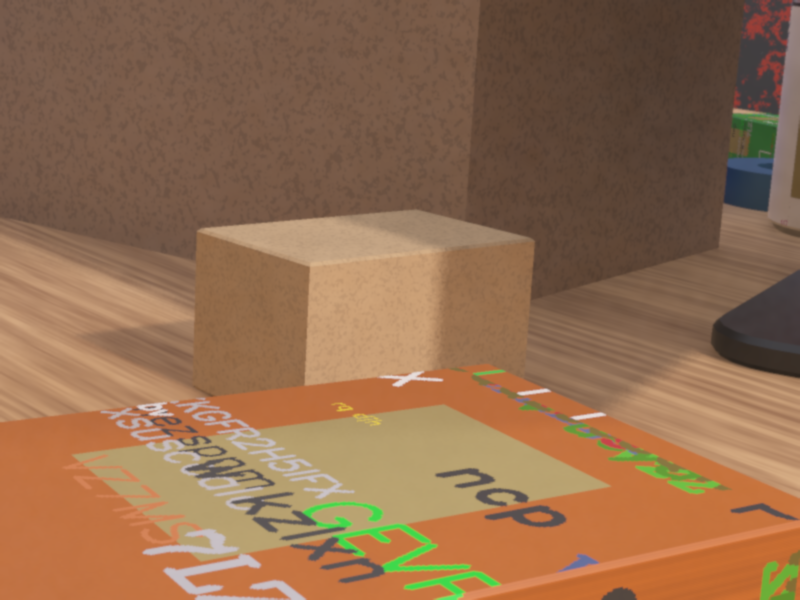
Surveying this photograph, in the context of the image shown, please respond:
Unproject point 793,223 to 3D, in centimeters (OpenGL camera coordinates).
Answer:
(18.0, 3.5, -69.9)

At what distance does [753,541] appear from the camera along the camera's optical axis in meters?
0.23

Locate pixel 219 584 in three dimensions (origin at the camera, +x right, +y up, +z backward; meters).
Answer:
(-0.024, -0.037, -0.202)

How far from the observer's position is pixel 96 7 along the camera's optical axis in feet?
1.93

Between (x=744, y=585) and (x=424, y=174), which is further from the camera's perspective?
(x=424, y=174)

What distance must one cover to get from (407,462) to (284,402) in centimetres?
3.7

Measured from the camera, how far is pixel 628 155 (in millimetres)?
583

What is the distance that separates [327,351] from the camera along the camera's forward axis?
37.8cm

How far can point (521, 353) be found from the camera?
16.71 inches

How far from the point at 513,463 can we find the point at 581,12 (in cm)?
31.1

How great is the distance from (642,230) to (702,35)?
0.275 ft

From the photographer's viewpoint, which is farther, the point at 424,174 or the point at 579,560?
the point at 424,174

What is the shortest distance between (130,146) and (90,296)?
0.10m

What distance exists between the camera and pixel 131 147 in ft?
1.93

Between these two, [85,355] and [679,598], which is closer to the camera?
[679,598]

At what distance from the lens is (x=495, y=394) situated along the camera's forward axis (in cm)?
29.6

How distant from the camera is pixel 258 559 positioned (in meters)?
0.21

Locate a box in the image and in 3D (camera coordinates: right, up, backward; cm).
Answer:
(356, 300), at (-1.1, 0.0, -38.1)
